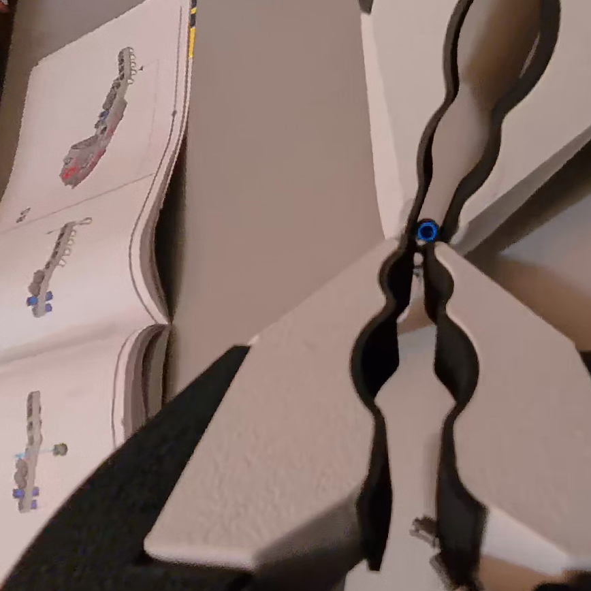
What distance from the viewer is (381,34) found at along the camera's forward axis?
12.7cm

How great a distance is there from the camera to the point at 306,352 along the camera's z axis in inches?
3.84

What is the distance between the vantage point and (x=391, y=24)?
0.125 meters

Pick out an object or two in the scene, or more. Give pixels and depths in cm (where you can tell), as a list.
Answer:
- blue pin (425, 232)
- open instruction booklet (92, 188): 28.6 cm

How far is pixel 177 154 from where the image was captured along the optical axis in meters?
0.262

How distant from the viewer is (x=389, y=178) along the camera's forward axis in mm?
145

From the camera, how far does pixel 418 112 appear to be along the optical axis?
0.433ft

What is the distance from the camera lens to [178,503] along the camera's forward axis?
0.075 meters
